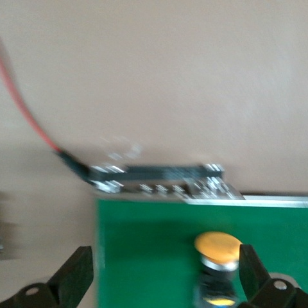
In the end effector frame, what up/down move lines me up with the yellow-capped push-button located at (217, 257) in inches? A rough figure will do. down 1
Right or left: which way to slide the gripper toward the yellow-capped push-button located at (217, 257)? right
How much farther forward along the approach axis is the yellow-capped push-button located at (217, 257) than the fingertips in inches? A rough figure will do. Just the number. 2
